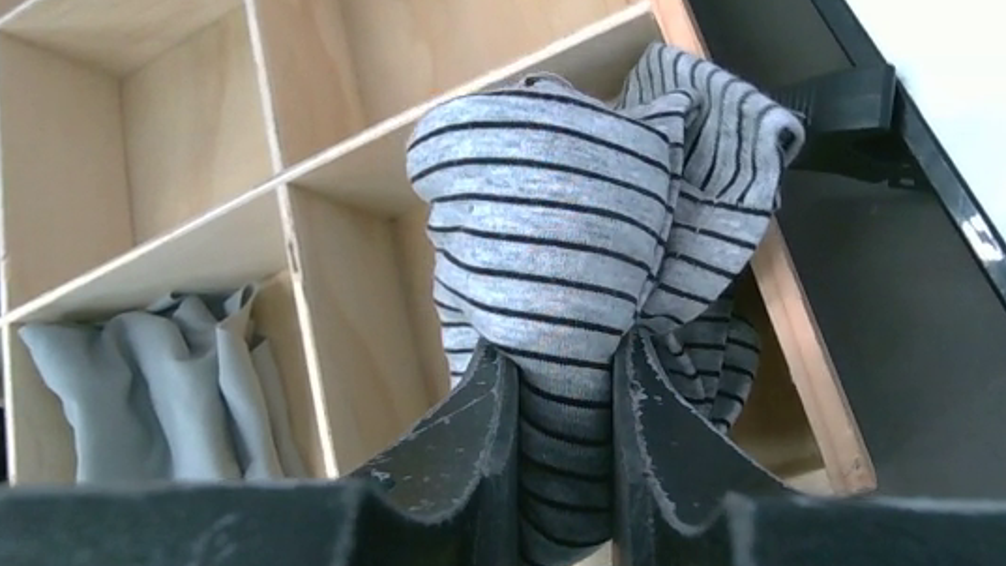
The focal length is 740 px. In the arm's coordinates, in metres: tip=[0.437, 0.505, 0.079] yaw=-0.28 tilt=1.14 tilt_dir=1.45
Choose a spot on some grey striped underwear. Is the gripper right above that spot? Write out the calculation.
Grey striped underwear: at (587, 220)
Where the gripper would land: (575, 343)
Error right in the picture ~ 0.013 m
Error up in the picture ~ 0.016 m
Picture right, in the arm's axes = (cos(yaw), sin(yaw)) = (cos(-0.28), sin(-0.28)) = (0.961, -0.276)
Picture up, in the arm's axes = (-sin(yaw), cos(yaw)) = (0.276, 0.961)
Move = error right * picture right + error up * picture up = 0.013 * (0.961, -0.276) + 0.016 * (0.276, 0.961) = (0.017, 0.012) m
Goal = tip + move = (0.437, 0.505) + (0.017, 0.012) = (0.454, 0.517) m
Length of the move = sqrt(0.017**2 + 0.012**2) = 0.021 m
Lined up (within 0.02 m)? 0.021 >= 0.02, so no
